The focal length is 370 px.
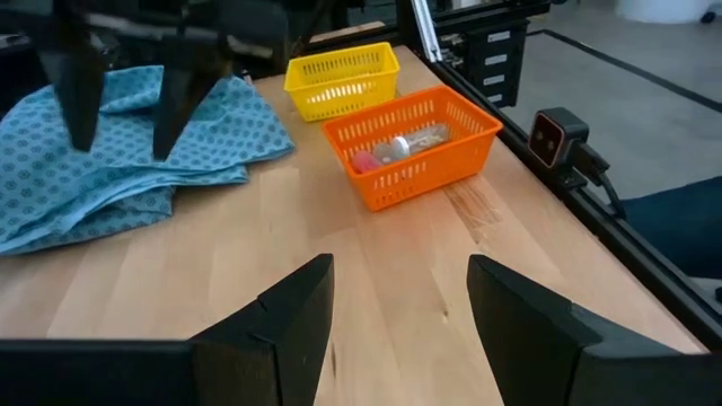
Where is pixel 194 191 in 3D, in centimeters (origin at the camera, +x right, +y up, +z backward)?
(-21.7, 2.0, -46.4)

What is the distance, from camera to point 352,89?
48.7cm

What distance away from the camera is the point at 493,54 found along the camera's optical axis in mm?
696

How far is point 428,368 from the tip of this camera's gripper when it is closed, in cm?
19.1

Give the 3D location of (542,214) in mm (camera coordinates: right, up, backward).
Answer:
(176, -8, -361)

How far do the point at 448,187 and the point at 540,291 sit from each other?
323 millimetres

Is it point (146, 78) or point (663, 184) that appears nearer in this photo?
point (146, 78)

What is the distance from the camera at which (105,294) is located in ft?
1.121

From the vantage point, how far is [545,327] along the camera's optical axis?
0.223 ft

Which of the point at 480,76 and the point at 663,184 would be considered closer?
the point at 480,76

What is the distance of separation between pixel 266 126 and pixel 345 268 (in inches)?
9.08

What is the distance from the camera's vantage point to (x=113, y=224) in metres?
0.402

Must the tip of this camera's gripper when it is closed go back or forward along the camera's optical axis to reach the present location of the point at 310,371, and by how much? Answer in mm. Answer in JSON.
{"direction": "back", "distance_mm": 31}

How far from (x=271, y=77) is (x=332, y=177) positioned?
0.359 m

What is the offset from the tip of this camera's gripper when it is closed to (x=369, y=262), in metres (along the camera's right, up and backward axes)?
(-0.005, -0.034, -0.244)

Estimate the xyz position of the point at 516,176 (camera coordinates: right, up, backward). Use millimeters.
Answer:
(167, 34, -402)

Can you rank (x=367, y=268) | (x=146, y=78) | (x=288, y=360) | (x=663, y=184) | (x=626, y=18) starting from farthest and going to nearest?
(x=626, y=18), (x=663, y=184), (x=146, y=78), (x=367, y=268), (x=288, y=360)

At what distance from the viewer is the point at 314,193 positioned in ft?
1.455

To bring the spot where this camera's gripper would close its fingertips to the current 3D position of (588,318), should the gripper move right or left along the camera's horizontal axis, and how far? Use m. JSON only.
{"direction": "right", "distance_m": 0.032}

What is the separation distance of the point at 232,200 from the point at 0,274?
0.239 metres

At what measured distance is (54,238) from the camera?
1.264 feet

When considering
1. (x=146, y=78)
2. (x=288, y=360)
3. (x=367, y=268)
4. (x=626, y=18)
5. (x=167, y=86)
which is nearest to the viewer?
(x=288, y=360)

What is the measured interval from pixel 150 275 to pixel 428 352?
0.902 ft

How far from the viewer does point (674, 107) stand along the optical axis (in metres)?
1.650

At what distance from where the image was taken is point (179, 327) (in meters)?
0.309

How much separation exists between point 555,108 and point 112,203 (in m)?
0.472

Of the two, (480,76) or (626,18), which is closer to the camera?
(480,76)
